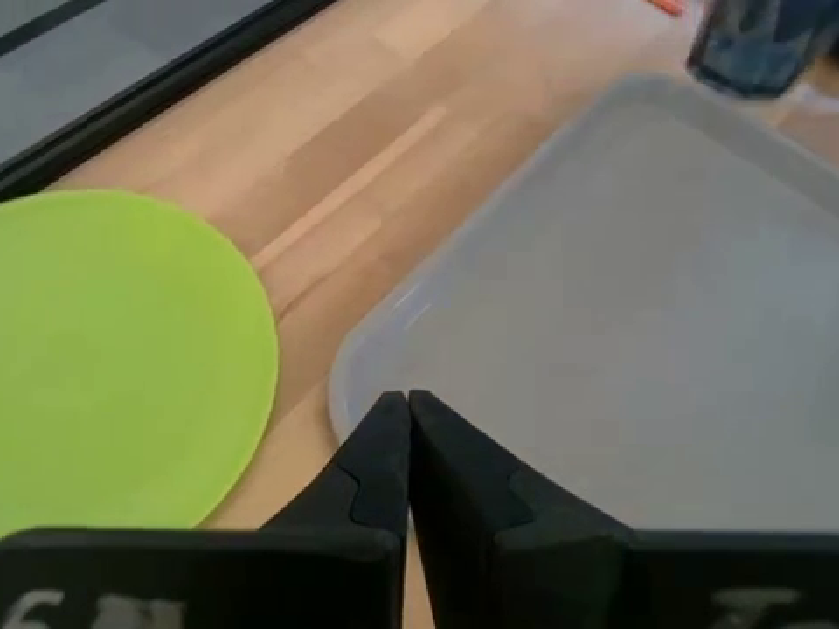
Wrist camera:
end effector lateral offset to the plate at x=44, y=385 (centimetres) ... left by 19.1
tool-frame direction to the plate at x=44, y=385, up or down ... down
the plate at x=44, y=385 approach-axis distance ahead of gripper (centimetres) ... 20.7
